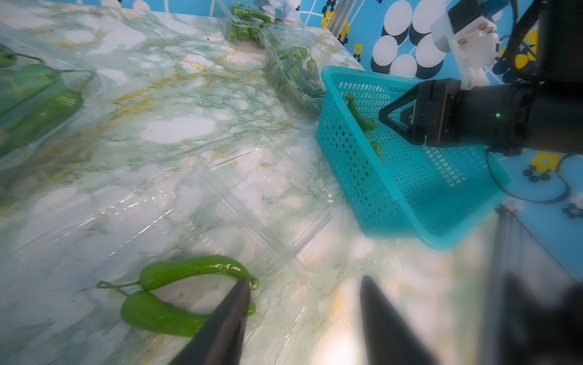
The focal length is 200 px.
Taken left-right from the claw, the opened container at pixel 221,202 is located 95mm to the left.
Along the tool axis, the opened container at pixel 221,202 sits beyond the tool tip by 138mm.
